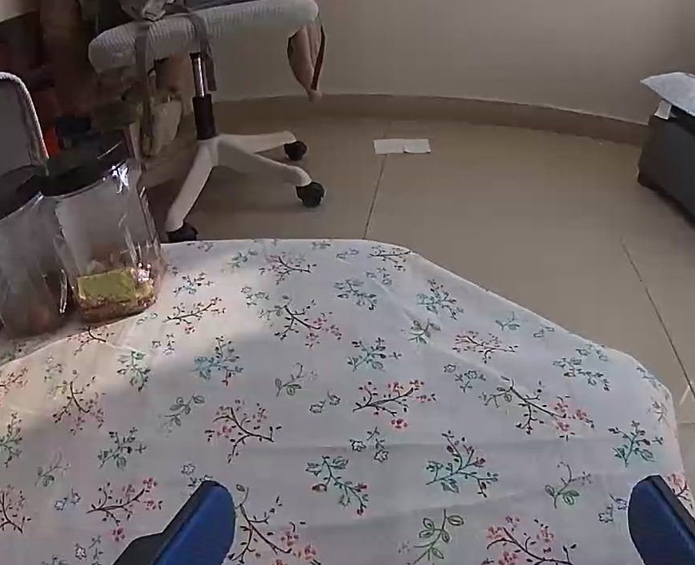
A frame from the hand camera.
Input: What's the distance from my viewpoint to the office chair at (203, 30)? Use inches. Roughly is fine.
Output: 32 in
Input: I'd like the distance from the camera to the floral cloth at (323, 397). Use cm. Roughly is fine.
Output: 36 cm
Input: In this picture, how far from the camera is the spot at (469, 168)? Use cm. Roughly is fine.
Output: 134 cm
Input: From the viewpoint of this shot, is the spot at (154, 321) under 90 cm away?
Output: Yes
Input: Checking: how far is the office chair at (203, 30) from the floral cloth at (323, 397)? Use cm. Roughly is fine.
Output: 76 cm
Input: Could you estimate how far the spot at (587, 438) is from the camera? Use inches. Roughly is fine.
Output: 12 in
